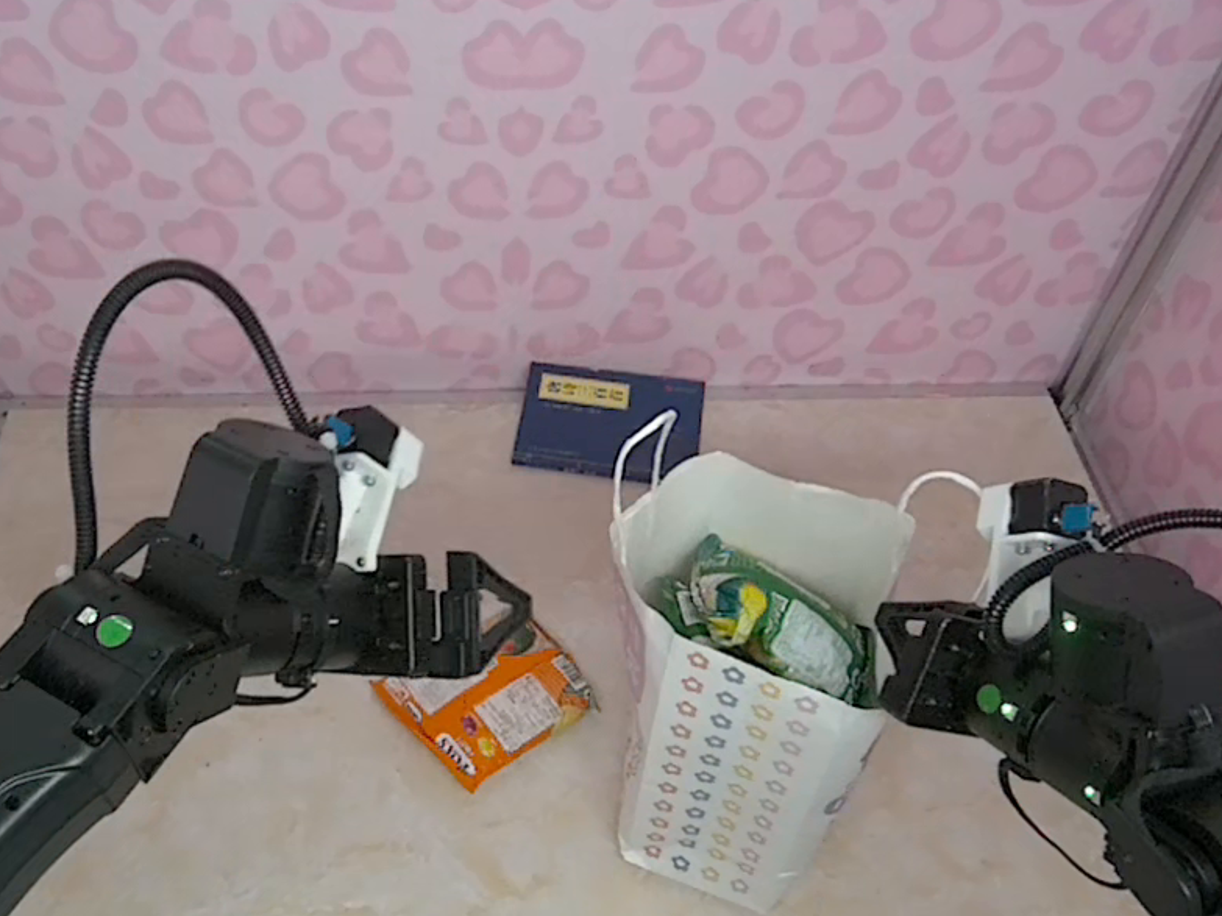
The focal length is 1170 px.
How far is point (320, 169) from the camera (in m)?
1.06
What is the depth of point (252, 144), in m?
1.04
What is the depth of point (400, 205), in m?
1.08
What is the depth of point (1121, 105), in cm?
102.4
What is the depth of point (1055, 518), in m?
0.62
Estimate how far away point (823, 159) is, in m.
1.06
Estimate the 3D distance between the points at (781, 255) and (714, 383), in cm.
16.3
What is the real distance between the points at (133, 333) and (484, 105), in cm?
43.1
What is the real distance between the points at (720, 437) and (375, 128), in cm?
46.9
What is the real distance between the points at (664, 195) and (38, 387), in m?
0.68
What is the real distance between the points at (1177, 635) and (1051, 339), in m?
0.83
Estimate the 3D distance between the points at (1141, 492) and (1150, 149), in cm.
33.9
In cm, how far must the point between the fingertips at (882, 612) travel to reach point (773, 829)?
17.8
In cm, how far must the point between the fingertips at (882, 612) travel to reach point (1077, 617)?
20.6
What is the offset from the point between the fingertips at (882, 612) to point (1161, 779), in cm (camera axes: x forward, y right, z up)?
-21.6, 4.4, -5.3
